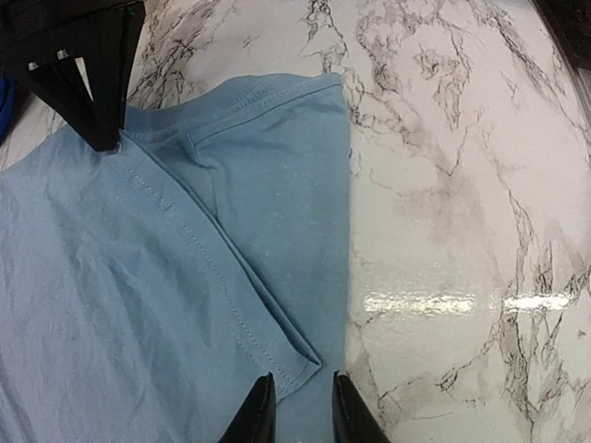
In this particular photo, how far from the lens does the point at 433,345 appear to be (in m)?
0.146

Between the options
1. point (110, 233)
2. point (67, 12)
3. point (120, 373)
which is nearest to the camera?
point (67, 12)

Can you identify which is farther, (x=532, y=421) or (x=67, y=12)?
(x=532, y=421)

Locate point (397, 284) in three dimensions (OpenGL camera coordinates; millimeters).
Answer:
(50, -30, -157)

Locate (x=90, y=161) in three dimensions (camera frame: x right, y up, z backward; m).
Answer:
(-0.159, 0.049, -0.194)

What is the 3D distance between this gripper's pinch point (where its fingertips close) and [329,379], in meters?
0.062

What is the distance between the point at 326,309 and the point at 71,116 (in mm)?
169

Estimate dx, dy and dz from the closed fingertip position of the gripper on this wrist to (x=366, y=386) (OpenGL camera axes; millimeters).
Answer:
(33, -30, -53)

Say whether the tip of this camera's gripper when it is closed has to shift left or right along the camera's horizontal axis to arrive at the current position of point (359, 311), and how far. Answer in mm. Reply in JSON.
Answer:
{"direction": "right", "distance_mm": 29}

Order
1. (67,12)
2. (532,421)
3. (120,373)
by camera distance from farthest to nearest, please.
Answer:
(120,373)
(532,421)
(67,12)

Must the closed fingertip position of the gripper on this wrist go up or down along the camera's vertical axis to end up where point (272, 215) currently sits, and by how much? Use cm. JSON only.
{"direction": "up", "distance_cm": 6.0}

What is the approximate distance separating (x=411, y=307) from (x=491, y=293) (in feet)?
0.156

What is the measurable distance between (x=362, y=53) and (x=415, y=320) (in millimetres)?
178

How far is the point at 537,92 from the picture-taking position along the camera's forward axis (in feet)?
0.554

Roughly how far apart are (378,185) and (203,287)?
0.113 m

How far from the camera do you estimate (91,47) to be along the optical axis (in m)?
0.092

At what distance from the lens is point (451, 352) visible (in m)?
0.144

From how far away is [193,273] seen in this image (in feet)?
0.547

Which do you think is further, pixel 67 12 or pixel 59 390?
pixel 59 390

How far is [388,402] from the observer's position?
0.142 m

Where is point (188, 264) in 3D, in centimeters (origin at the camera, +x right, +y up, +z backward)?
(-6.4, -2.1, -16.8)

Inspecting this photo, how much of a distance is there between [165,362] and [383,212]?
0.499 feet

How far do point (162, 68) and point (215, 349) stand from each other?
8.69 inches

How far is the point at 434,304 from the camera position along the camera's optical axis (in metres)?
0.151

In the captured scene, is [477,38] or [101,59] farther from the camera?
[477,38]

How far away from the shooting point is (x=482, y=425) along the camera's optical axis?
130mm

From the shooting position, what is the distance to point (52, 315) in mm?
179
